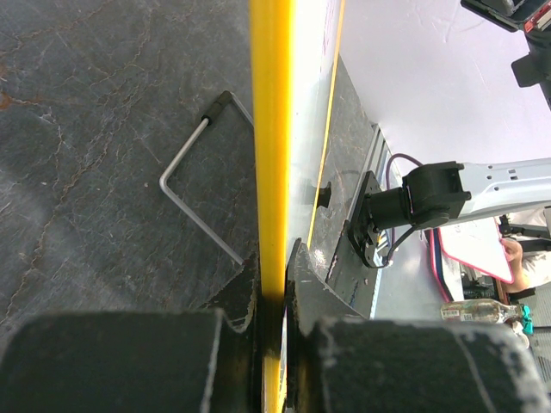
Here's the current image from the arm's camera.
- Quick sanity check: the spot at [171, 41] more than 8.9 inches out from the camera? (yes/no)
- yes
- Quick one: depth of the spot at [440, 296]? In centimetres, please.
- 90.1 centimetres
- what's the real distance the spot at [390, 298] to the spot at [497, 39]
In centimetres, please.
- 52.4 centimetres
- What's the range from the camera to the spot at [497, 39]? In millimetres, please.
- 628 millimetres
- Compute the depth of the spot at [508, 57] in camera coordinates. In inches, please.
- 25.1 inches
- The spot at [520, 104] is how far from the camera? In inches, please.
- 26.5 inches
